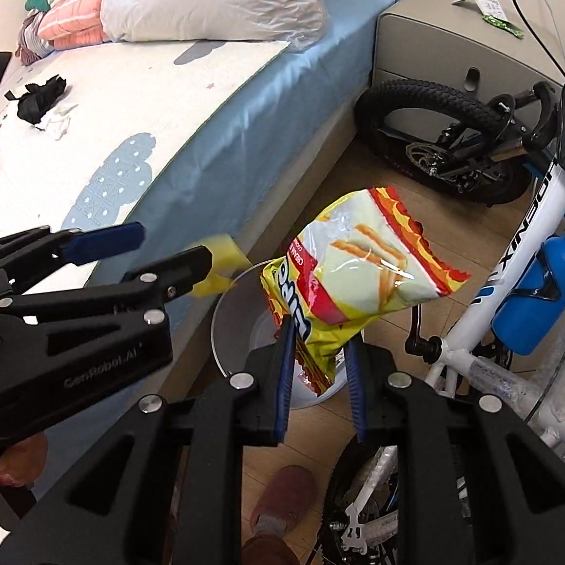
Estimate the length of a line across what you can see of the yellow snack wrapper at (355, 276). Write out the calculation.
Actual size ≈ 5.4 cm
Endpoints: (295, 323), (420, 226)
Size in the image = √((420 − 295)² + (323 − 226)²) = 158 px
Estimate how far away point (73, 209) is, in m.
0.255
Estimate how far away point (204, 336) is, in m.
0.484
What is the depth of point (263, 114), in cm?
35.2
